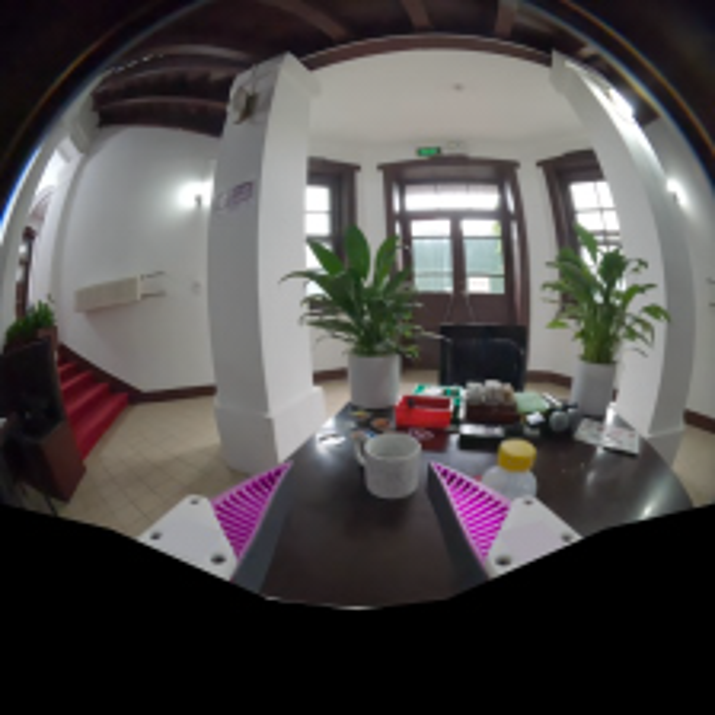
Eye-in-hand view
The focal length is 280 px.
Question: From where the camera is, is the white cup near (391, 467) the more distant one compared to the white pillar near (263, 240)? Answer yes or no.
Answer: No

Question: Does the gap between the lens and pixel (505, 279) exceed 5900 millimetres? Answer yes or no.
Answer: No

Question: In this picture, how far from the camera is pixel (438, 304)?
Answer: 367.4 centimetres

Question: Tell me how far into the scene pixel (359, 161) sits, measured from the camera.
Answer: 330.1 centimetres

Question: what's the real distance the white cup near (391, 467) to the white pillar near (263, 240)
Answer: 126.8 centimetres

